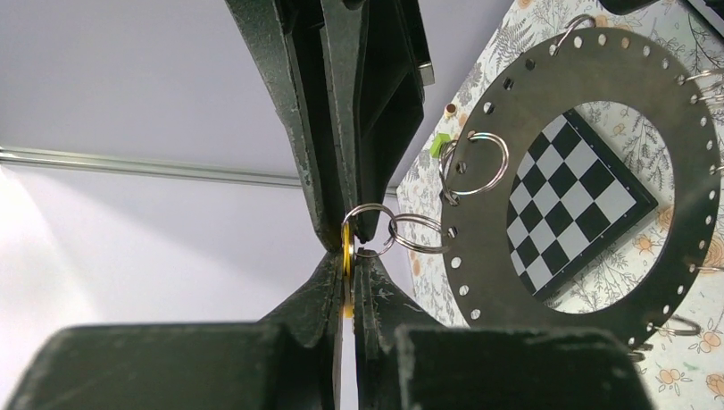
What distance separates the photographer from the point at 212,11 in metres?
0.639

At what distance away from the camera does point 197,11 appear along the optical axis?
0.637m

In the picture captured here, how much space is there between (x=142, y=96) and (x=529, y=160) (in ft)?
2.392

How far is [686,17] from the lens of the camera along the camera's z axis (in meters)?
0.386

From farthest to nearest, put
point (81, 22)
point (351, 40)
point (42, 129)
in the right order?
point (42, 129)
point (81, 22)
point (351, 40)

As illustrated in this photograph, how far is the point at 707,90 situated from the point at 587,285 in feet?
0.777

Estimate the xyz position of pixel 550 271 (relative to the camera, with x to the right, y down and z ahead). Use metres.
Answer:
(0.246, 0.086, 0.499)

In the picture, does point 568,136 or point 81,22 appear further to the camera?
point 81,22

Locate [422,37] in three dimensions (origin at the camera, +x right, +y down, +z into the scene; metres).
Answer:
(0.026, -0.072, 0.164)

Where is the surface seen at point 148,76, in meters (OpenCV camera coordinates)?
(-0.408, -0.245, 0.729)

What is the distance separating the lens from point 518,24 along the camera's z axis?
2.074ft

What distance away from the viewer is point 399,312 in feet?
0.274

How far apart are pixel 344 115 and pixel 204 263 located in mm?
816

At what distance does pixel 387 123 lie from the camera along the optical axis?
0.536ft

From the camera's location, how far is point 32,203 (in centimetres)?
81.0

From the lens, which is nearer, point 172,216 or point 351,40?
point 351,40

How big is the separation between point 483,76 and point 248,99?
0.469 m

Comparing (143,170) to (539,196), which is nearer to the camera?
(539,196)

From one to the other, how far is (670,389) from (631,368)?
46.9cm

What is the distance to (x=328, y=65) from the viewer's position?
129 mm

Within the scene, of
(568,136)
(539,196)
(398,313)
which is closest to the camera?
(398,313)

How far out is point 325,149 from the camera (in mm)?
134

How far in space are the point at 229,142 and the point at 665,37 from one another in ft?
2.609
